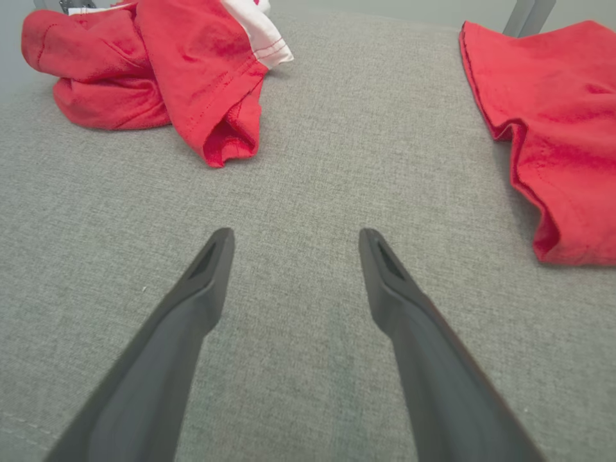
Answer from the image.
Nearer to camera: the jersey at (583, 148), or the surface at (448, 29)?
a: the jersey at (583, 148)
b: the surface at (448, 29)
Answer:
a
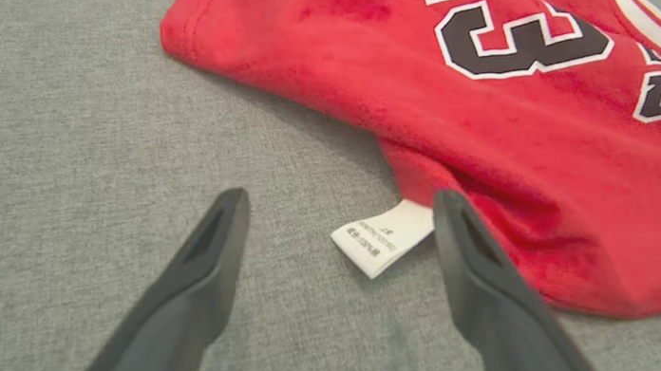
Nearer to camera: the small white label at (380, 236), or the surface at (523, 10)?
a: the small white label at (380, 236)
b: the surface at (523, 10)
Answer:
a
